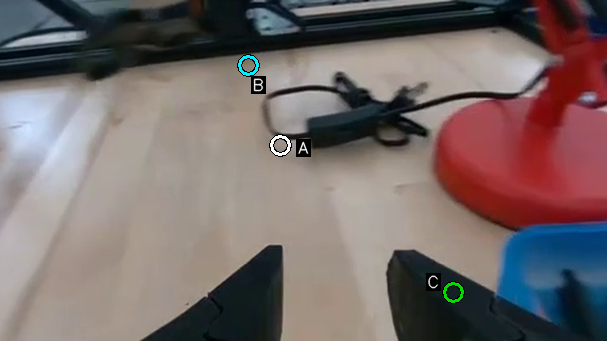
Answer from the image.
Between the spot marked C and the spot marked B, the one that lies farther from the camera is the spot marked B.
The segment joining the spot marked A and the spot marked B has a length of 19.2cm.
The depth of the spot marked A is 35.7cm.
